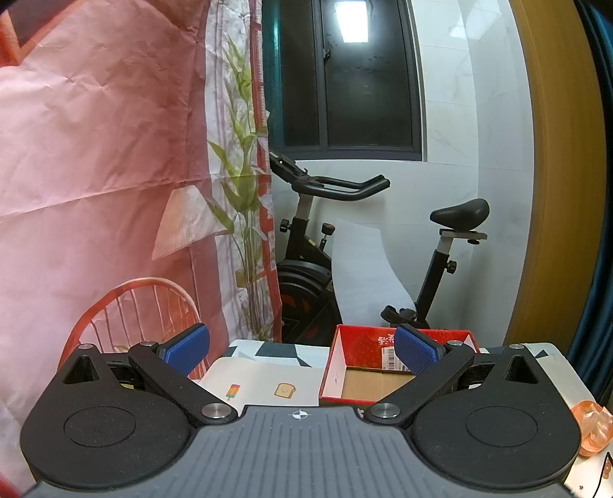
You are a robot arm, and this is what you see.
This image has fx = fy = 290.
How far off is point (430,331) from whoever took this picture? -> approx. 56.7 cm
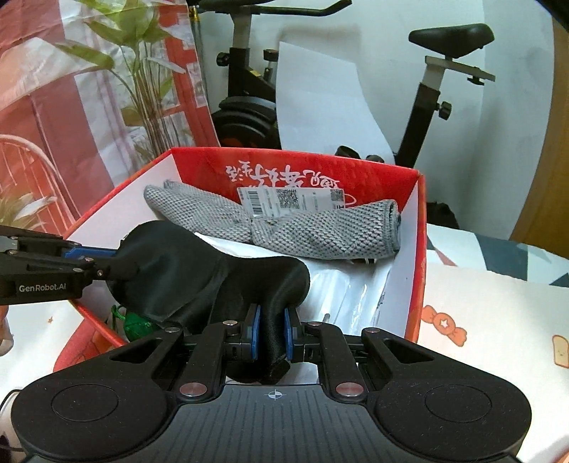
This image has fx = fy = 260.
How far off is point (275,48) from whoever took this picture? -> approx. 85.1 cm
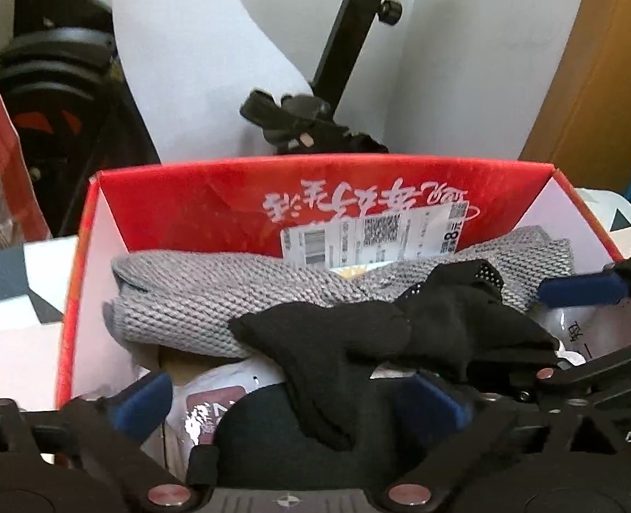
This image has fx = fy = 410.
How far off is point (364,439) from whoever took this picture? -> approx. 15.8 cm
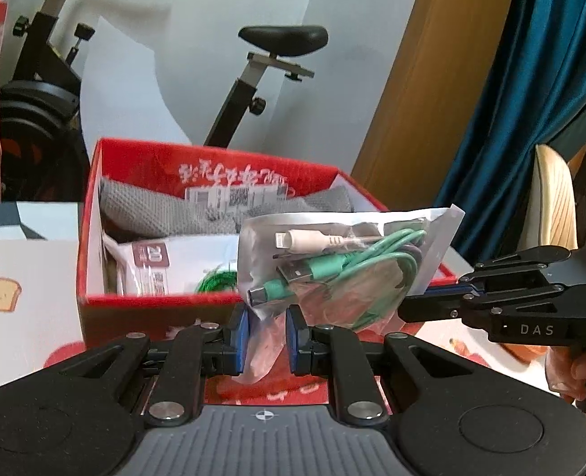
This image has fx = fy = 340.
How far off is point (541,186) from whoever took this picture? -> approx. 57.2 cm
